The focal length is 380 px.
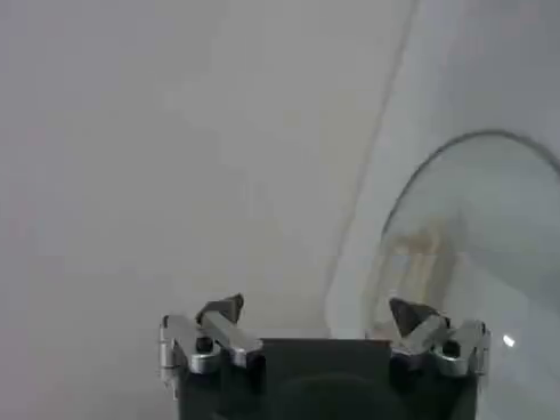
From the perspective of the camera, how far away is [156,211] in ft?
1.860

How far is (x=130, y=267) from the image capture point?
586mm

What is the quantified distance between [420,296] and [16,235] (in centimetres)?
55.3

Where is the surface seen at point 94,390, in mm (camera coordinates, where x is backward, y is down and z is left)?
(-638, 301, 308)

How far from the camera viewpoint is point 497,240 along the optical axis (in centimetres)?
27.0

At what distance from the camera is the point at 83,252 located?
0.572 meters

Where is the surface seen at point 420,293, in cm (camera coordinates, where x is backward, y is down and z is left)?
(-30.4, 6.9, -11.6)

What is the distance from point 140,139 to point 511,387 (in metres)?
0.505

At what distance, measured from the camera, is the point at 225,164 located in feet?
1.832

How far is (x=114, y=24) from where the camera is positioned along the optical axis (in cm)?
49.3

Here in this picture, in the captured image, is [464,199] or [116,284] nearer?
[464,199]

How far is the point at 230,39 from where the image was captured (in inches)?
20.14

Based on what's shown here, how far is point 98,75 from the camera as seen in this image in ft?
1.667

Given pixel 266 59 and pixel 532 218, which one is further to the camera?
pixel 266 59

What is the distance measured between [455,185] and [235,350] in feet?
0.924

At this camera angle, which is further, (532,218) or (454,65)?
(454,65)

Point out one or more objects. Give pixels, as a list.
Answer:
- glass disc (484, 257)

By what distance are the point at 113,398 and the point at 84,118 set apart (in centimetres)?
46.1
